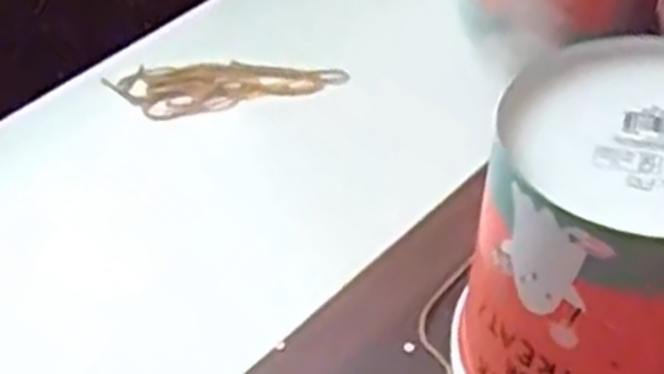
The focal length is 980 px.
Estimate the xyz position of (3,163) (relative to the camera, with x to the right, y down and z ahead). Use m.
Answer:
(-0.214, -0.015, 0.660)

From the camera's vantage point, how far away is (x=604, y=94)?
0.425 metres

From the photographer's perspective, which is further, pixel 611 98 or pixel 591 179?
pixel 611 98

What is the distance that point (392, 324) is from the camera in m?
0.513

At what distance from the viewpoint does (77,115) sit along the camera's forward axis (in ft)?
2.255

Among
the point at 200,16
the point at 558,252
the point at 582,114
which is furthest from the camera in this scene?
the point at 200,16

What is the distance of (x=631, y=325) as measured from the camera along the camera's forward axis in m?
0.368

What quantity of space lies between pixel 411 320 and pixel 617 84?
0.166 m

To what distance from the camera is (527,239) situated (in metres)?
0.381

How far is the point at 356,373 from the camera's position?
492 mm

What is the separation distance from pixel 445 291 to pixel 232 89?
0.253m

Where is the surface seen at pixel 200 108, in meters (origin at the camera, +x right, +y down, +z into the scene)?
(-0.091, -0.054, 0.696)

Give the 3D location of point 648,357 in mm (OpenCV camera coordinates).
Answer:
(125, 67, 377)

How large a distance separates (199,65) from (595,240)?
1.383 ft

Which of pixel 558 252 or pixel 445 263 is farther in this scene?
pixel 445 263

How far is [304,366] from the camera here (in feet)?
1.630

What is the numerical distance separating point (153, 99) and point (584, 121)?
0.369 metres

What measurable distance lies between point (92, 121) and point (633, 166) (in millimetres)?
411

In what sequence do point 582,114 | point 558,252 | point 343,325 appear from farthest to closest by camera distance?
point 343,325 → point 582,114 → point 558,252

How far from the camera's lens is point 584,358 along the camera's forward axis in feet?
1.277

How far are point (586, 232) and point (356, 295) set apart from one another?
0.193 meters

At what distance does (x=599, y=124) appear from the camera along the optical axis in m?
0.409
